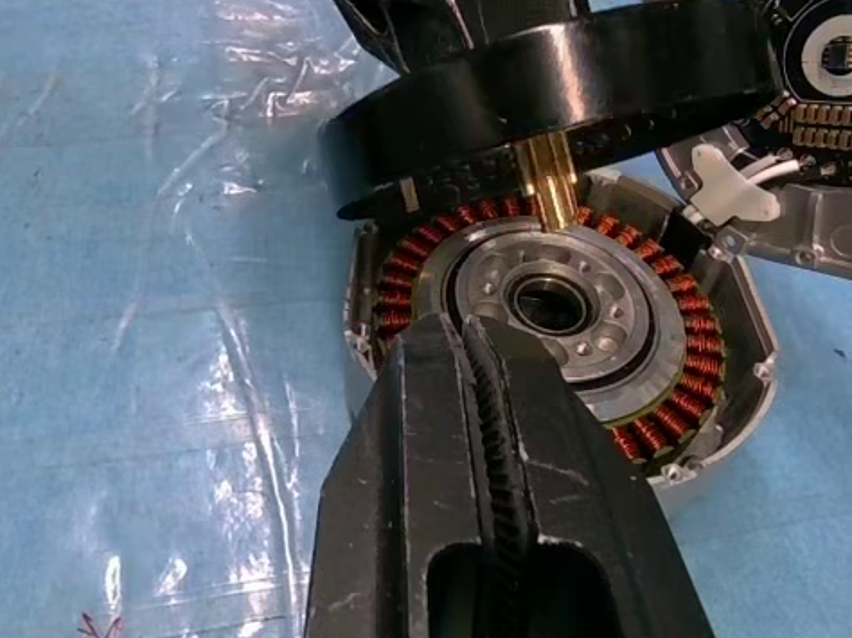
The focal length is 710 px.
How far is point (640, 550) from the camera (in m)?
0.061
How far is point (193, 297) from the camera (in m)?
0.196
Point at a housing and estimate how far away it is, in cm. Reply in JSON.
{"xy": [563, 317], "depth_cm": 15.1}
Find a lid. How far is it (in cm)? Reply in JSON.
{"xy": [851, 47], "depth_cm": 13.4}
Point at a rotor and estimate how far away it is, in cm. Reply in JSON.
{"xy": [563, 101], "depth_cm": 9.1}
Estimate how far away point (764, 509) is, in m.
0.158
